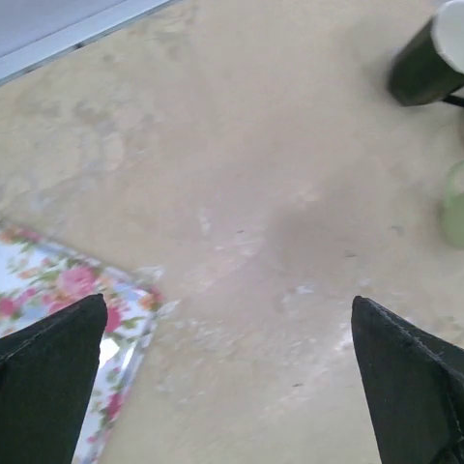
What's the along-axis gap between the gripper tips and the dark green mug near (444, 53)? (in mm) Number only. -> 330
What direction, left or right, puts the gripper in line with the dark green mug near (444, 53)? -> right
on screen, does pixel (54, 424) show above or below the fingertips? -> below
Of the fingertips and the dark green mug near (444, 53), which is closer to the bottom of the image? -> the fingertips
